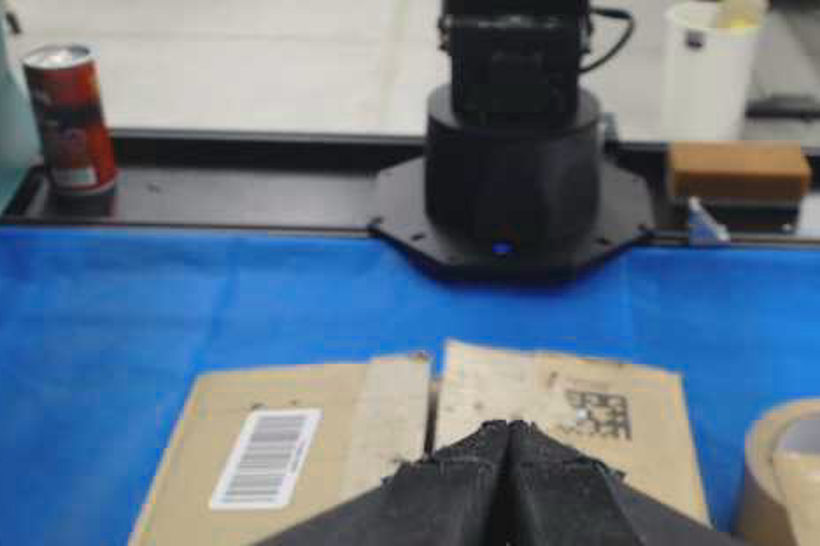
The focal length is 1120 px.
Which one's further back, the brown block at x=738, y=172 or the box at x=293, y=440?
The brown block is further away.
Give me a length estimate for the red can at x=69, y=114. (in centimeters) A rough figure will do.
About 12 centimeters, I think.
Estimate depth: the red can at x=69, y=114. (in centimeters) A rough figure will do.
I'd estimate 88 centimeters.
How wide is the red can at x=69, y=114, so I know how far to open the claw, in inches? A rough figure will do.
Just about 2 inches.
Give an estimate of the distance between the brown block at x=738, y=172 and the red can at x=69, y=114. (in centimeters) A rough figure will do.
About 54 centimeters, straight-line.
